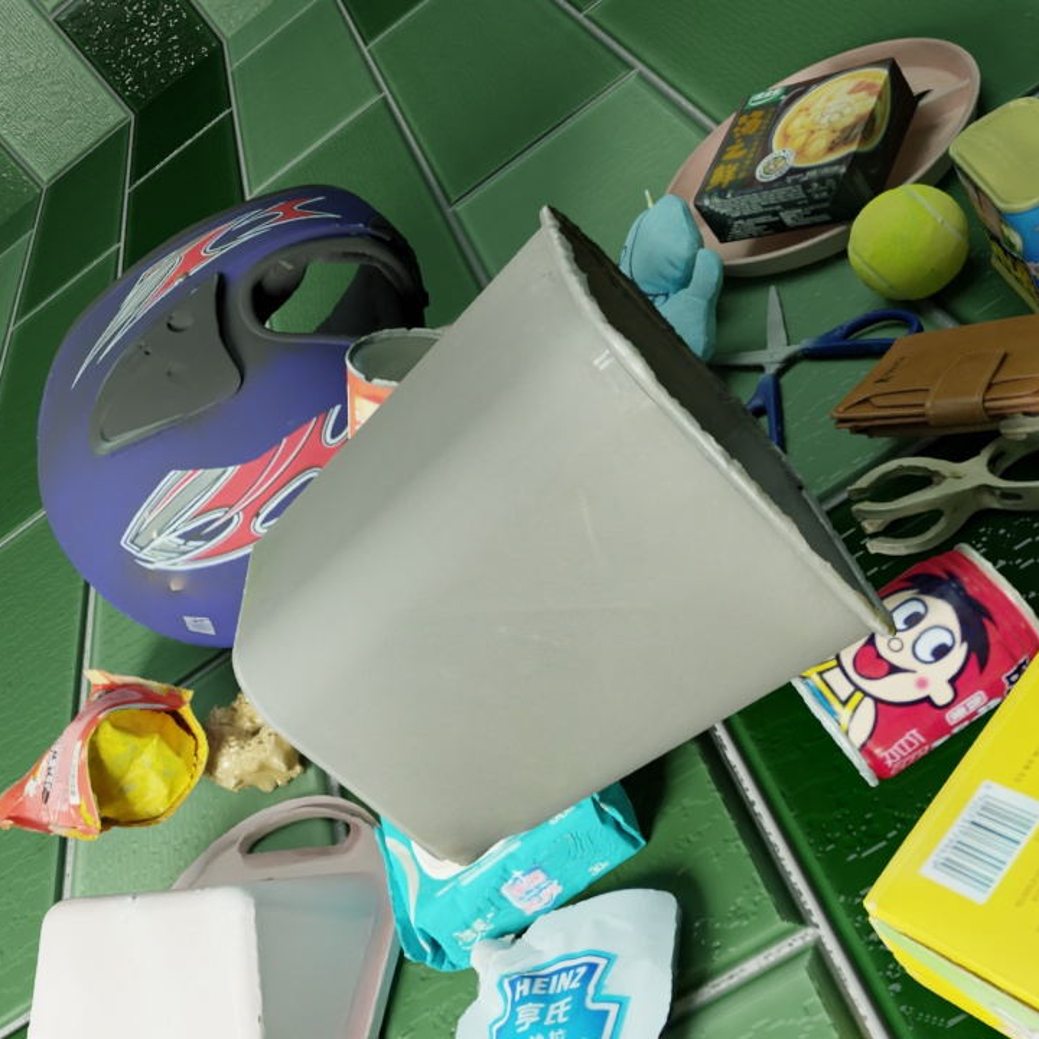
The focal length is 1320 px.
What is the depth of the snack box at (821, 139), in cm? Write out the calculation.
Endpoints: (699, 185), (907, 132)
Actual size: about 14.0 cm
Apparent size = sqrt((907 - 699)^2 + (185 - 132)^2) = 215 px
Distance from the camera = focal length * actual size / apparent size = 1320 * 14.0 / 215 = 86.0 cm
